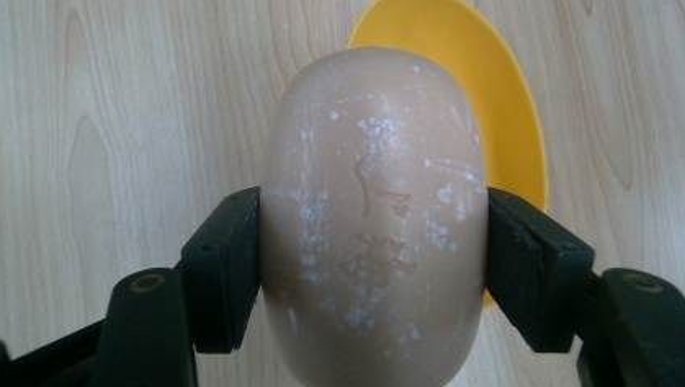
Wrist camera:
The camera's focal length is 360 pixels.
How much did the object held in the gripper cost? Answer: The photo can't show what it cost.
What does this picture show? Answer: A black gripper holds a smooth, tan, rounded object with white specks and engraved characters above a light wood-grain surface, with a yellow dish partly hidden behind it.
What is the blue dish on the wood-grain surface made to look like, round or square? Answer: The dish is yellow, not blue, and looks rounded.
Tell me how far into the scene the spot at pixel (x=321, y=361) sits, measured from the camera. Answer in centimeters. Leave out the unit. Answer: 7.9
distance from camera to the point @ (x=375, y=214)? Answer in centimeters. Leave out the unit. Answer: 7.4
